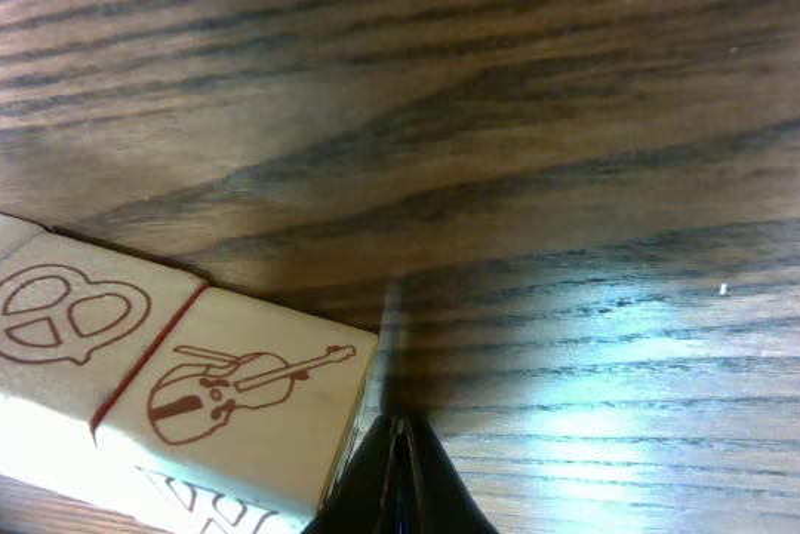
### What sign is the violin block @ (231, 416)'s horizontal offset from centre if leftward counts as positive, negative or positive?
Positive.

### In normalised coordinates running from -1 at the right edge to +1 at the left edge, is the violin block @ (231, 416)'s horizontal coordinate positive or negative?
Positive.

